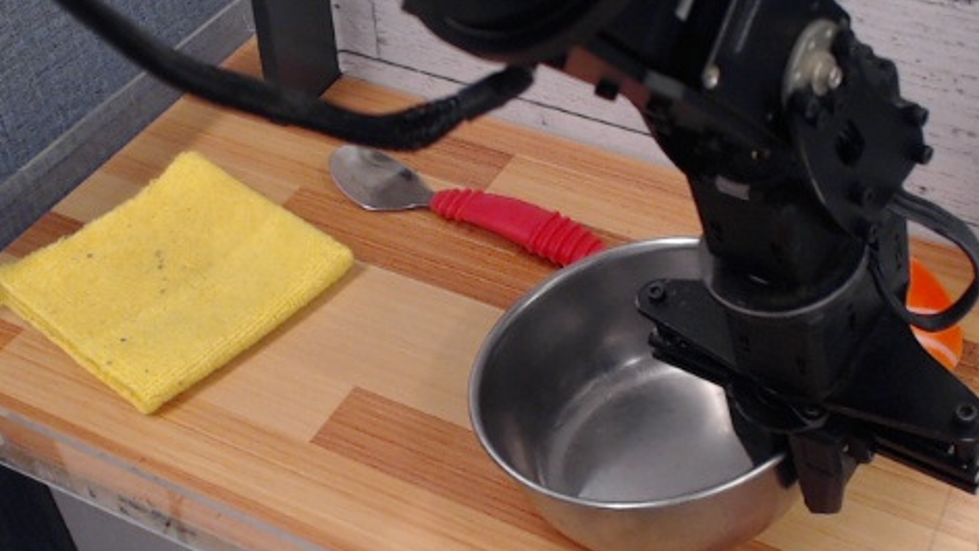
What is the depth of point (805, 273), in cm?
28.4
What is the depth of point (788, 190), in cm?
26.4
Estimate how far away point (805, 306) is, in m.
0.287
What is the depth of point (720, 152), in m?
0.275
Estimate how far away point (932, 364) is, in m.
0.320
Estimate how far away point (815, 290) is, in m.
0.288
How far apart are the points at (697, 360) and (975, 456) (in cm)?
8.2
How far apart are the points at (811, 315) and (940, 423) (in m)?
0.049
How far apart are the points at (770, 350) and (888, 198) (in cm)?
5.4
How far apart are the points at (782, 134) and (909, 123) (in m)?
0.044
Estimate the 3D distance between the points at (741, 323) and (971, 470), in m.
0.070
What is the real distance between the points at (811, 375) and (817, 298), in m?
0.034
